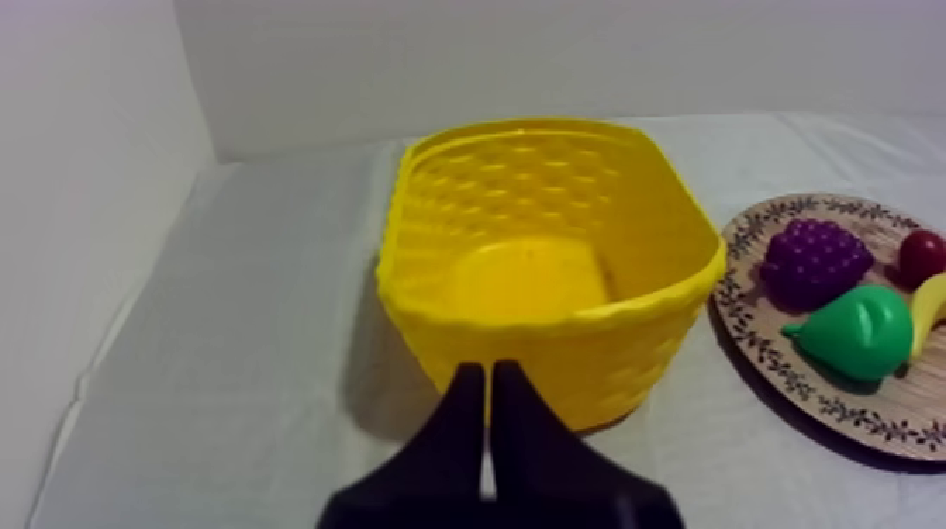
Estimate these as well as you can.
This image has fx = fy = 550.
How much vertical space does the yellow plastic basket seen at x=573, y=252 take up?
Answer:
It stands 114 millimeters high.
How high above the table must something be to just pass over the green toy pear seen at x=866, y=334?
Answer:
It reaches 64 millimeters.
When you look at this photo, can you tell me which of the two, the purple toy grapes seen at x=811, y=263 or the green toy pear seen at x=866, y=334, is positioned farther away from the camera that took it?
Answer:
It's the purple toy grapes.
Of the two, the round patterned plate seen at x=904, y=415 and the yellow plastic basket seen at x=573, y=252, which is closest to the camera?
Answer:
The round patterned plate.
